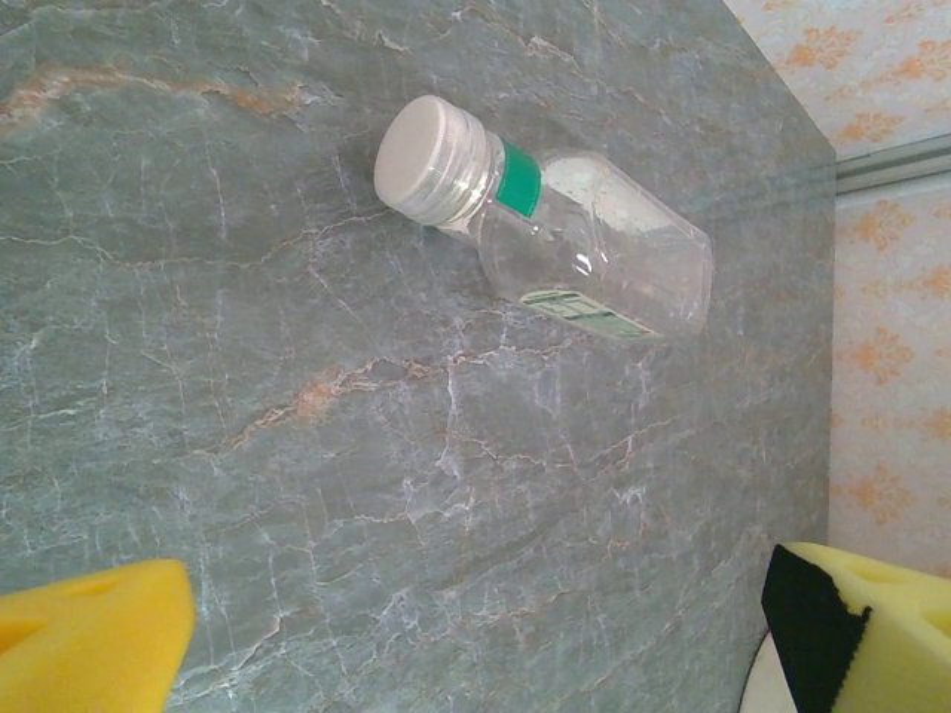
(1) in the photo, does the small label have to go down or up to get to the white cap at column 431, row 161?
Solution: up
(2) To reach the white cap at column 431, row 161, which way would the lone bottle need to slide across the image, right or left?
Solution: left
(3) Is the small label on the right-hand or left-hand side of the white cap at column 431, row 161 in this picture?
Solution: right
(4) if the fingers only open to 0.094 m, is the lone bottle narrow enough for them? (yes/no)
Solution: Yes
